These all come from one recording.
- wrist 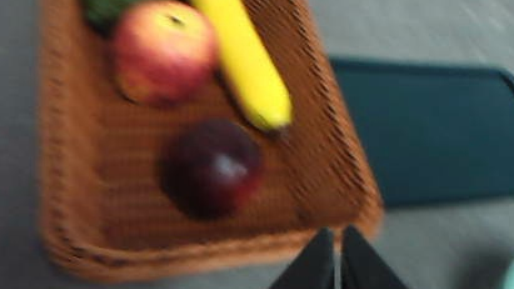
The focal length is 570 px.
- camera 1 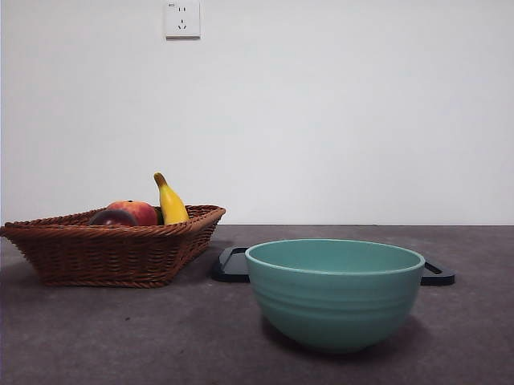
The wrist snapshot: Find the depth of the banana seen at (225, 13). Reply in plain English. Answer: It's roughly 43 centimeters from the lens.
